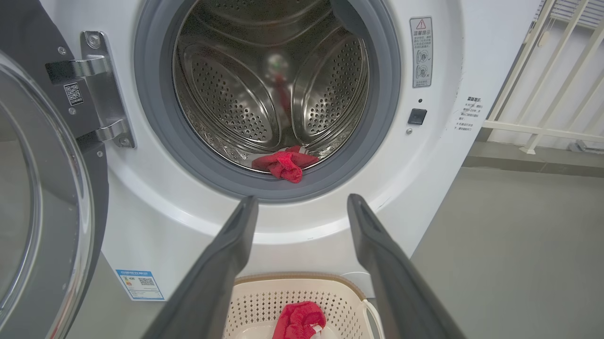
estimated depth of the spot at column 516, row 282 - 67.2 cm
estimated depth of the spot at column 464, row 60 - 27.1 cm
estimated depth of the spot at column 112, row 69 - 25.9 cm
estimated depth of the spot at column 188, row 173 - 34.8 cm
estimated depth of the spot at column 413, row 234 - 43.9 cm
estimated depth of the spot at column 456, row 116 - 31.1 cm
